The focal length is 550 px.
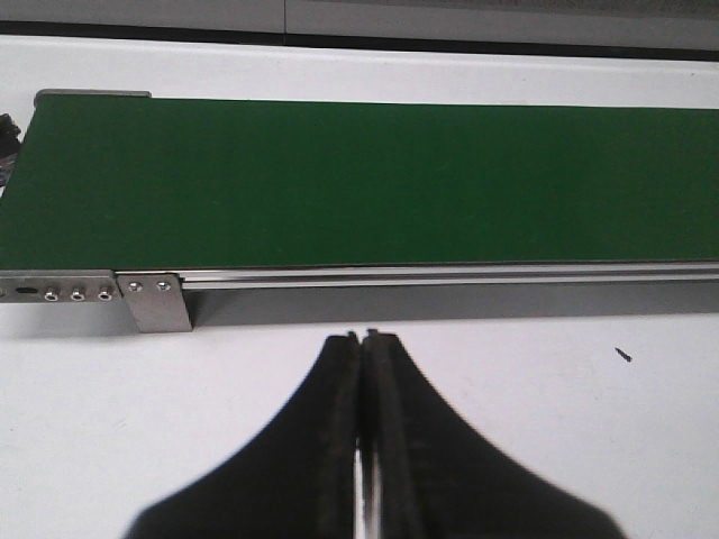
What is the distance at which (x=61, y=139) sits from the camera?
0.37m

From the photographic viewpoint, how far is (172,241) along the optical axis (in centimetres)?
32.8

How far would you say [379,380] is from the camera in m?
0.10

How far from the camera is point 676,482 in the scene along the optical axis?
34.5 cm

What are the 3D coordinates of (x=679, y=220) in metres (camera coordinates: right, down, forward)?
(0.217, -0.016, 0.378)

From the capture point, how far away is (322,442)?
76 millimetres

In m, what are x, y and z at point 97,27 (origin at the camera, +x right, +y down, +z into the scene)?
(-0.256, -0.211, 0.540)

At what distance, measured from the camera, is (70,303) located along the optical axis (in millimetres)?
373

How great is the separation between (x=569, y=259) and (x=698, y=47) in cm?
42.1

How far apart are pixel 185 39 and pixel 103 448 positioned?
0.40m

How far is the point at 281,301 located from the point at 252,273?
0.07 metres

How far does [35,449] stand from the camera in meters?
0.32

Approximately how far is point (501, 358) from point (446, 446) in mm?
324

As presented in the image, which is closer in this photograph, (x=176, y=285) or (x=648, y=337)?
(x=176, y=285)

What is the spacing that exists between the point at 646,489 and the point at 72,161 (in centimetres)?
41.4

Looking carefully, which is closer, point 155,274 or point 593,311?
point 155,274

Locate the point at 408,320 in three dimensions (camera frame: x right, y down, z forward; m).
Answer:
(0.034, 0.054, 0.394)

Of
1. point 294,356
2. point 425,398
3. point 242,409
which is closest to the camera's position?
point 425,398

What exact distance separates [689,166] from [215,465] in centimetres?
38.7

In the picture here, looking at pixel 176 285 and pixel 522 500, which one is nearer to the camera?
pixel 522 500

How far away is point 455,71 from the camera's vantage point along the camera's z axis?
565mm

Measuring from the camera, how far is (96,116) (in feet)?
1.25

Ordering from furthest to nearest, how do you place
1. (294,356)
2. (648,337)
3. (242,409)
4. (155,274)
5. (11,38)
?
(11,38), (648,337), (294,356), (242,409), (155,274)
